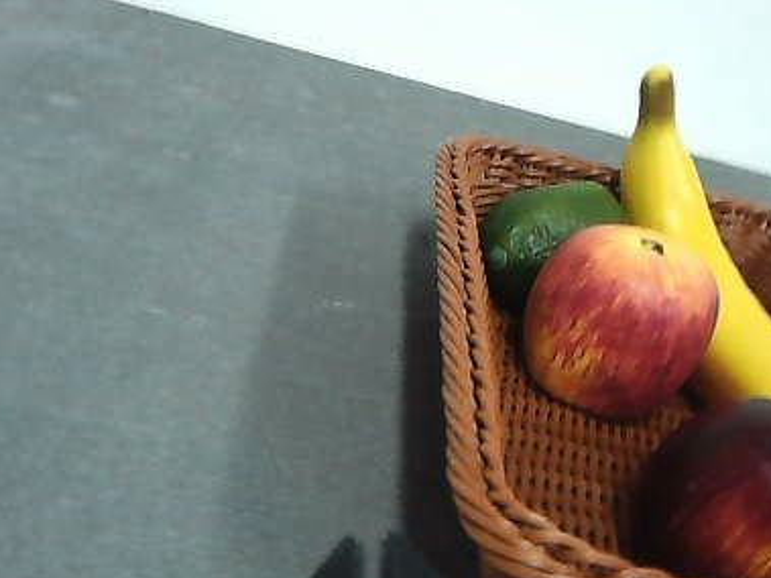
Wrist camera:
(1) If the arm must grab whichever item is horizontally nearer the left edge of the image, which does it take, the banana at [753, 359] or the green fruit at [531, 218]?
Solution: the green fruit
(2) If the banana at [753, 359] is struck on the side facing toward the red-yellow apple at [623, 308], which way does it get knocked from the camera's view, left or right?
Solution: right
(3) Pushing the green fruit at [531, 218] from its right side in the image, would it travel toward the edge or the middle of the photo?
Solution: the middle
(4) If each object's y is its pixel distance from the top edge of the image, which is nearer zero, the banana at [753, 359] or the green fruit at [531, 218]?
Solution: the green fruit
